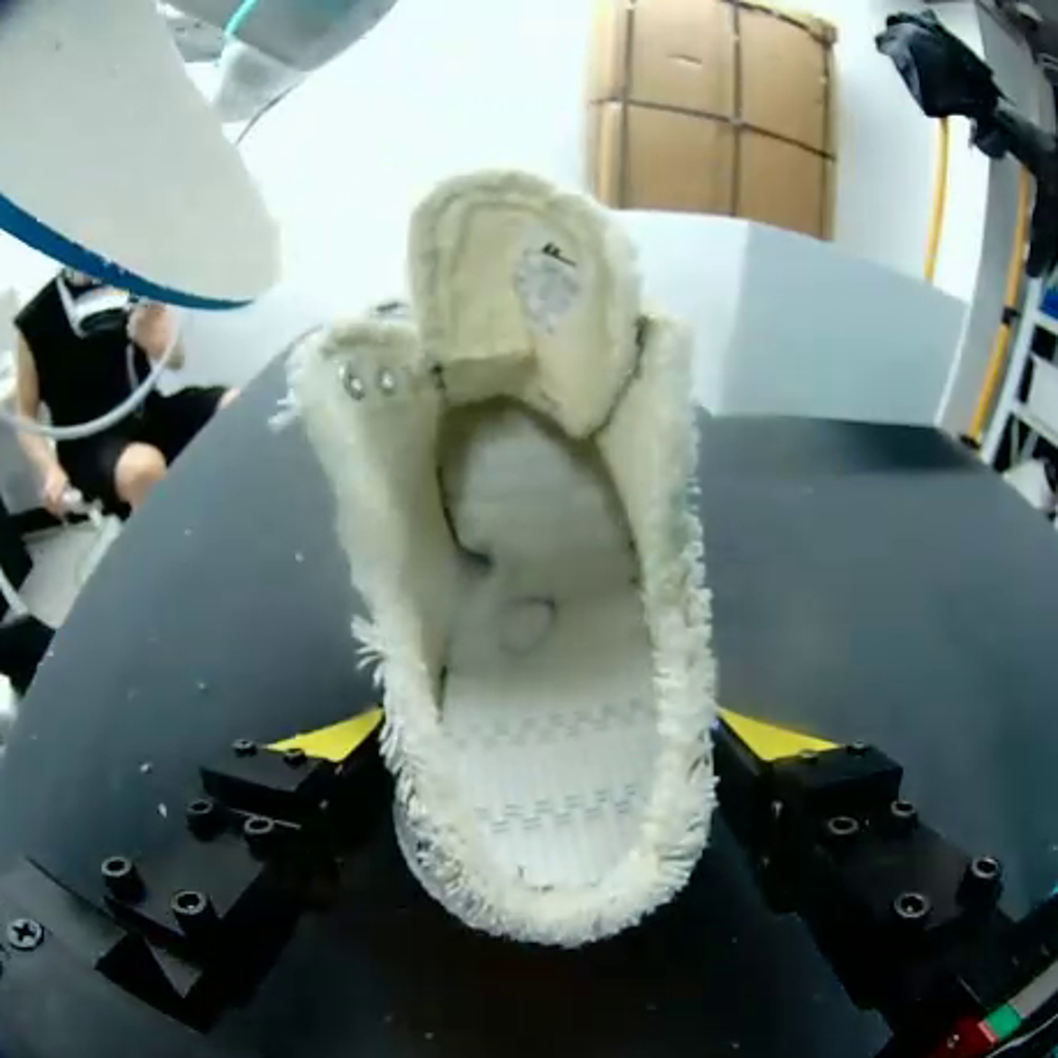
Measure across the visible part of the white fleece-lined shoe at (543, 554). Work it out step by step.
Actual size: about 7.1 cm
Edges: (363, 598), (695, 518)
Size in the image = sqrt((695 - 363)^2 + (598 - 518)^2) = 342 px
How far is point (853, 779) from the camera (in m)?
0.063
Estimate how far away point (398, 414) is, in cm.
12.2
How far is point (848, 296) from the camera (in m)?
0.279
